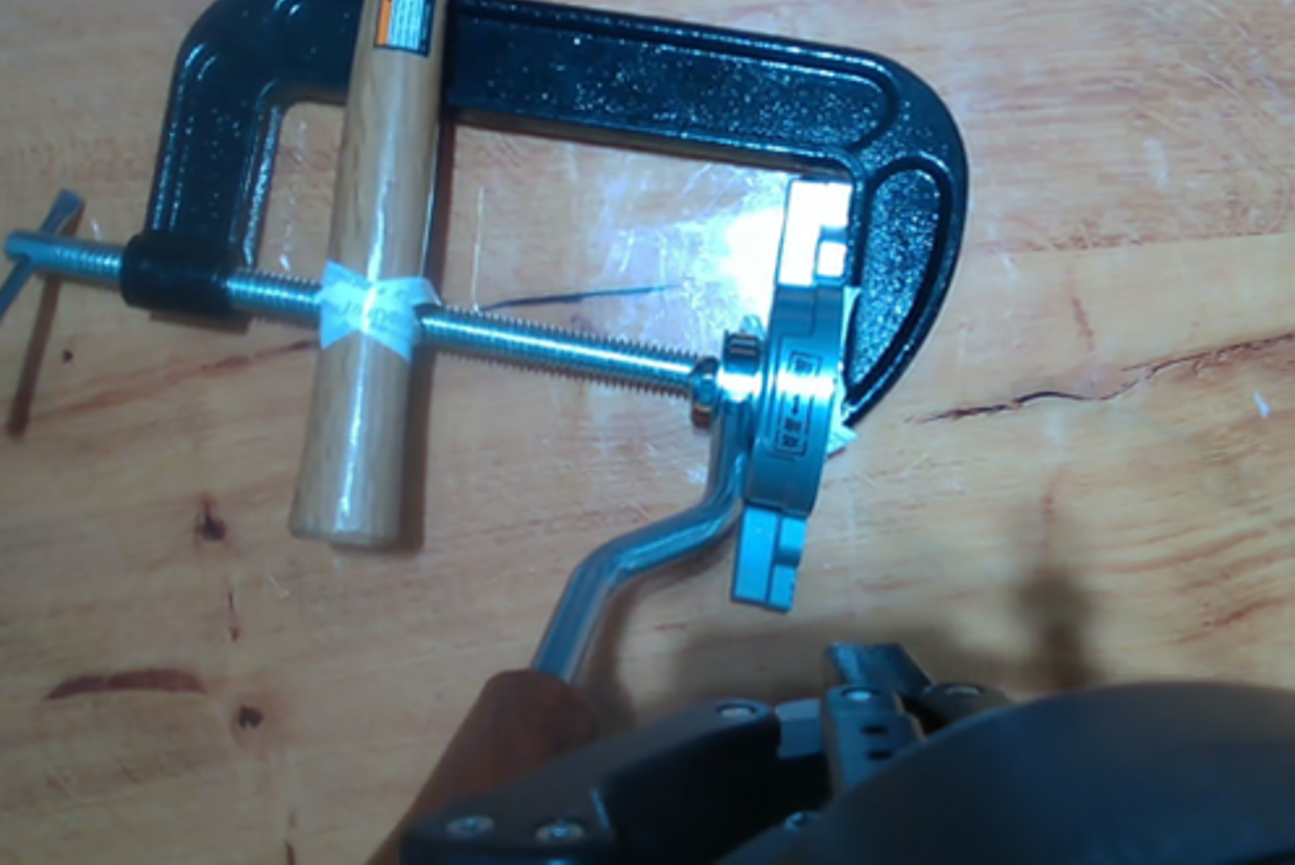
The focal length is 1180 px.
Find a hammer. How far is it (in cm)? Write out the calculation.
Pixel: (345, 508)
Endpoints: (329, 227), (427, 238)
Apparent size = √((427 - 329)² + (238 - 227)²) = 99 px
True size ≈ 3.3 cm
Distance = focal length × true size / apparent size = 1180 × 3.3 / 99 = 39.3 cm
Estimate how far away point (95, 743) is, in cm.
45.3
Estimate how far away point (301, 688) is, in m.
0.449
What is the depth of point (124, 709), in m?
0.453
